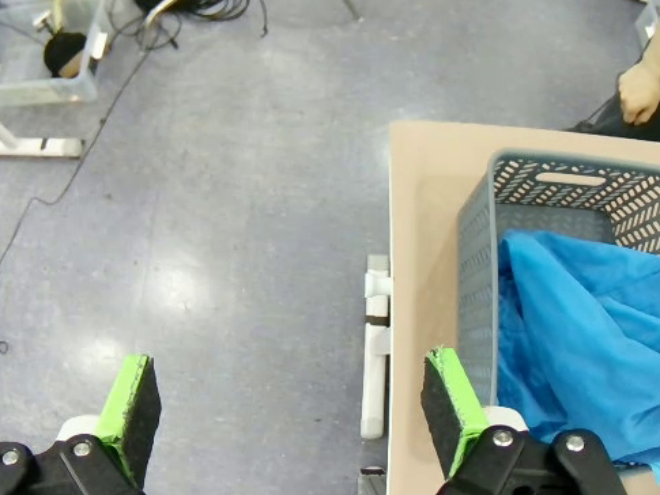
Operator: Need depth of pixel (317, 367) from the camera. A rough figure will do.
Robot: around 133 centimetres
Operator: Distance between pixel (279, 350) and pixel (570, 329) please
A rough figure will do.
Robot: around 105 centimetres
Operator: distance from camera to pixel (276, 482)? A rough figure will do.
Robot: around 126 centimetres
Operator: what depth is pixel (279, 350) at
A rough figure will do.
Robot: around 134 centimetres
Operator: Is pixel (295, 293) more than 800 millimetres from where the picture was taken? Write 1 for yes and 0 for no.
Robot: 1
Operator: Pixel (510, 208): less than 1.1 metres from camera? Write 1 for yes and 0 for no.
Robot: 1
